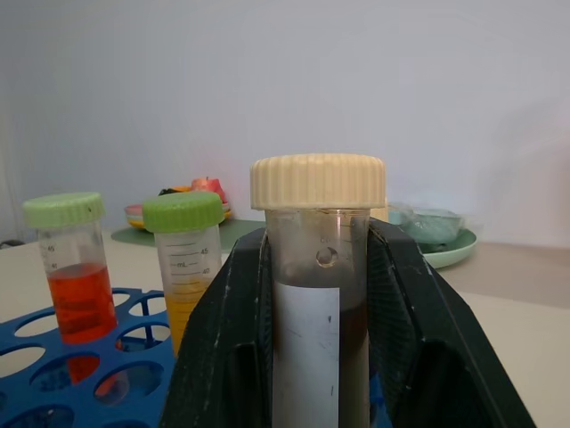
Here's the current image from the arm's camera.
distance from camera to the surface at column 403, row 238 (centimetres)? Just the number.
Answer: 8.1
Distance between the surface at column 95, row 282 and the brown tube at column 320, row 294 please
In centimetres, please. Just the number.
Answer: 14.7
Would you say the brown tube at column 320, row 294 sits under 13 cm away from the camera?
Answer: yes
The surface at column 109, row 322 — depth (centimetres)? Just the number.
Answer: 18.7
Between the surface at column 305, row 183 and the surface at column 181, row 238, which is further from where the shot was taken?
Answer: surface at column 181, row 238
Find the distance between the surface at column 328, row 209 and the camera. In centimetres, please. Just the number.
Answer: 7.5
